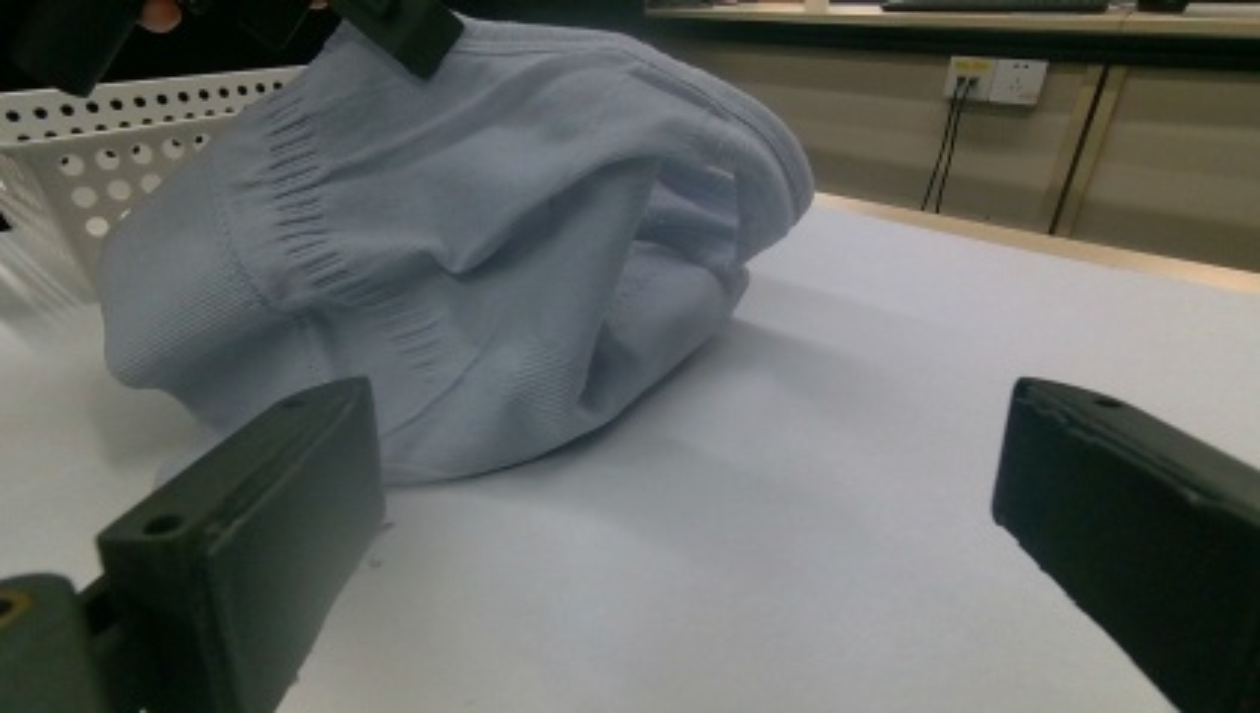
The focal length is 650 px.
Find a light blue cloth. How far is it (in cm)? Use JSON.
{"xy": [473, 233], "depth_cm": 21.0}
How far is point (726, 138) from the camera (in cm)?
22.0
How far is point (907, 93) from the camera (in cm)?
135.1
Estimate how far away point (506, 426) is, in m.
0.217
